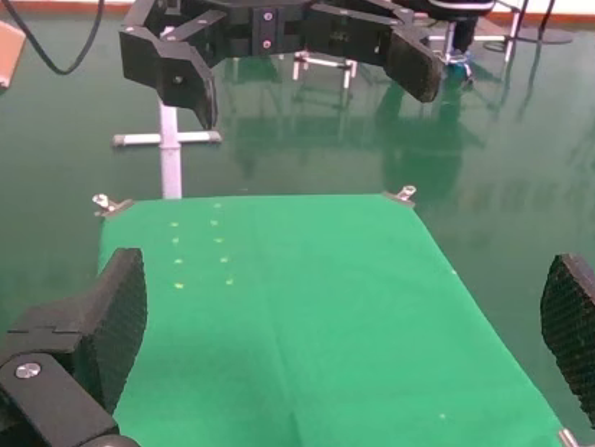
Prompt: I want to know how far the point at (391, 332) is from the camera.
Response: 37.6 in

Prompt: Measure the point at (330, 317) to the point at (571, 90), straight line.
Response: 157.1 in

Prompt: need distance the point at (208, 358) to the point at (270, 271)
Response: 9.0 in

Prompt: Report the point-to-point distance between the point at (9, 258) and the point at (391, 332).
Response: 78.4 in

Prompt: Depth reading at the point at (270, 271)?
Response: 43.1 in

